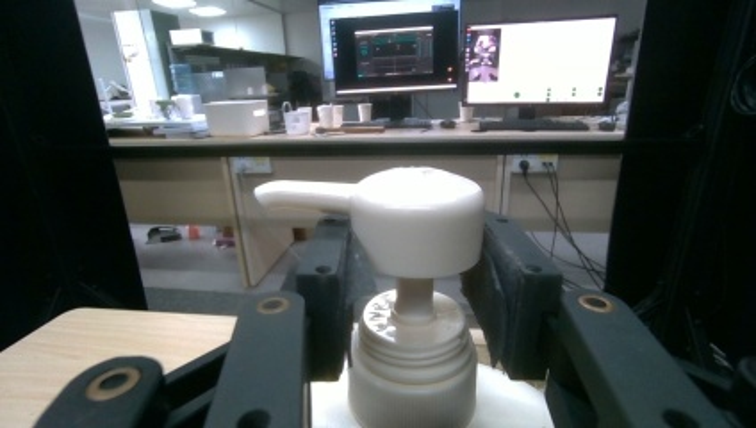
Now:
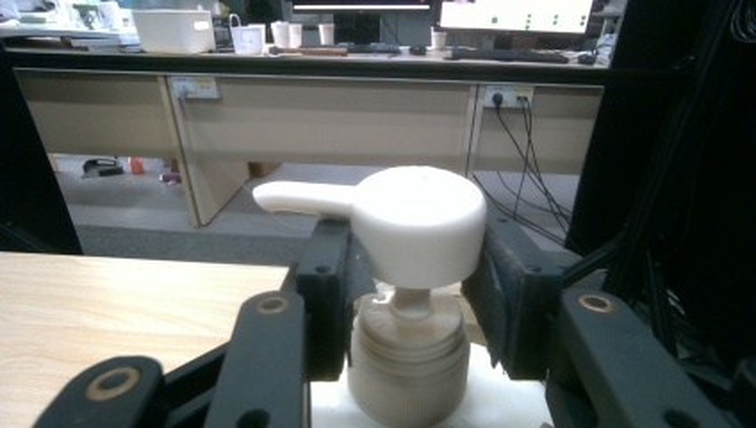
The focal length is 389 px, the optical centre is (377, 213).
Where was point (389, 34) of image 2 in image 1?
[421, 110]
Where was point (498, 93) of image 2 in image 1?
[524, 160]
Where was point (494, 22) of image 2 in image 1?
[517, 96]
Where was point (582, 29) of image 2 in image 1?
[600, 98]
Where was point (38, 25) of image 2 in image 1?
[126, 118]
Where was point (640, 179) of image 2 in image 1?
[669, 237]
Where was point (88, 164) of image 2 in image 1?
[151, 232]
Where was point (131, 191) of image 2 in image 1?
[187, 255]
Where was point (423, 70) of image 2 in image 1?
[452, 141]
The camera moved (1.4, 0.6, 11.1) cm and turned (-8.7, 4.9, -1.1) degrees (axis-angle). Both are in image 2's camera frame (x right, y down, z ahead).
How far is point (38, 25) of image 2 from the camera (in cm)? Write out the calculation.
Same point in image 1: (126, 118)
Lens distortion: small
Corrected for the turn = (126, 118) rotated by (8.7, -4.9, 1.1) degrees = (63, 38)
Parallax in x = 63 - 38 = 25 px
Pixels from centre = 63 - 377 = -314 px
Depth = (focal length * move right - pixels from centre * move ahead) / parallax = (389 * 1.4 - (-314) * 11.1) / 25 = (544.6 - (-3485.4)) / 25 = 4030 / 25 = 161.2 cm
